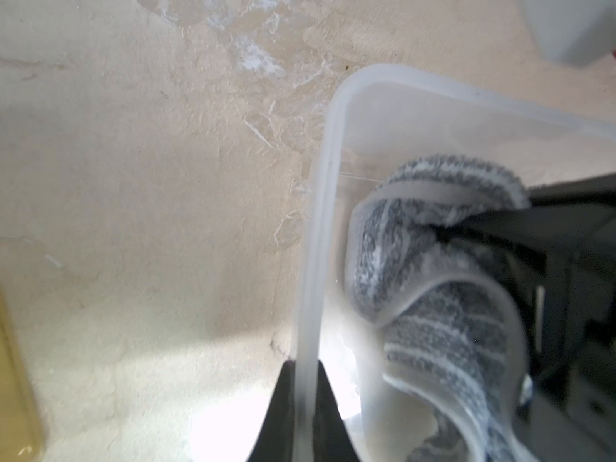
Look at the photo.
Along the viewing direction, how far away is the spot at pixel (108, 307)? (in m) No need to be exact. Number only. 0.12
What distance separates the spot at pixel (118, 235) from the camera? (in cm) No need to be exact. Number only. 13
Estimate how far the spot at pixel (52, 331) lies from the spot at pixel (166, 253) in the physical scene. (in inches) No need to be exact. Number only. 2
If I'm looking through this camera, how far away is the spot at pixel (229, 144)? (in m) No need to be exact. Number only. 0.14
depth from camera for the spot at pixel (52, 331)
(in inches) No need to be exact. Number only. 5
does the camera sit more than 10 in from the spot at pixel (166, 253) no
